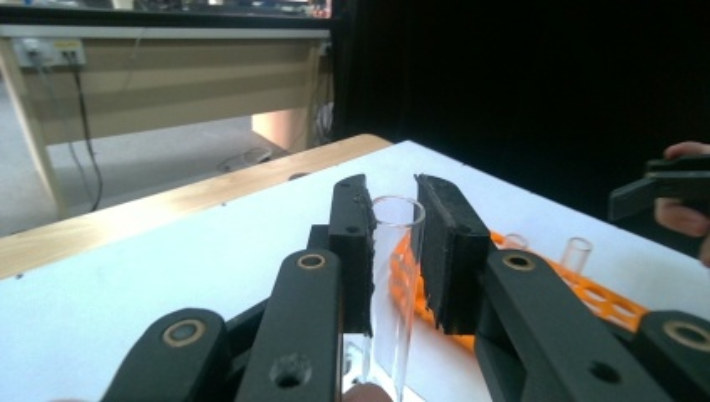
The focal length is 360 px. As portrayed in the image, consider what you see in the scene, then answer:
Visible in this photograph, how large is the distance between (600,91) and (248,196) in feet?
3.23

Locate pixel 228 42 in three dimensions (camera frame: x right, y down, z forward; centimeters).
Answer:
(-53.5, -67.2, 153.4)

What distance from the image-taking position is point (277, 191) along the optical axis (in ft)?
1.64

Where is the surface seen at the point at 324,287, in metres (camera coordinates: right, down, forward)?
(-0.006, 0.016, 0.066)

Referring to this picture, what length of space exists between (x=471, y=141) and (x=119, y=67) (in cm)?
129.7

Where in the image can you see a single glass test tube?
(394, 277)

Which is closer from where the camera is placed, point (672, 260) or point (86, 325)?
point (86, 325)

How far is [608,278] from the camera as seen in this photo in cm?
41.0

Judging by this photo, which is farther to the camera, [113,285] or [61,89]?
[61,89]

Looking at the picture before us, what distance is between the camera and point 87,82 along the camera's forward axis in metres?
1.26

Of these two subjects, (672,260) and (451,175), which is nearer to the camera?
(672,260)

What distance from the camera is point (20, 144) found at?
1974 mm

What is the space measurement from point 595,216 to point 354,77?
3.319 feet

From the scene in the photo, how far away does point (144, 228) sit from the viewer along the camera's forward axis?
0.43m

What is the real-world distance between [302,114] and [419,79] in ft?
2.57

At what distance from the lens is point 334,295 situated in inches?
2.50

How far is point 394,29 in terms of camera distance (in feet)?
4.66

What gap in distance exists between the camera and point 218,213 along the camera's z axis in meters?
0.44
